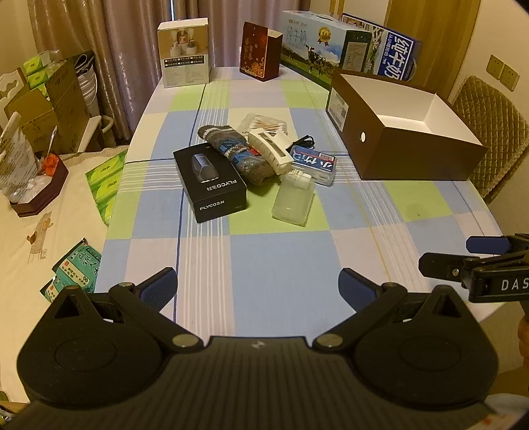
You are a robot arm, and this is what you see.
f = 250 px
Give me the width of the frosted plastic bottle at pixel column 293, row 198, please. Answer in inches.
Roughly 2.3 inches.
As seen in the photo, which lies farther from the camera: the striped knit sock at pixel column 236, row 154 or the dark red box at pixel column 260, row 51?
The dark red box is further away.
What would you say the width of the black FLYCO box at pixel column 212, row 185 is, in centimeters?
The black FLYCO box at pixel column 212, row 185: about 8.3 centimeters.
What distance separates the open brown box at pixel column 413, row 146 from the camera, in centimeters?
Somewhere near 36.7 centimeters.
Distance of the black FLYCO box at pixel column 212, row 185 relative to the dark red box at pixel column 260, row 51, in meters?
~0.479 meters
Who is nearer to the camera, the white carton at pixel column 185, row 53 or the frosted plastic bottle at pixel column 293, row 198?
The closer one is the frosted plastic bottle.
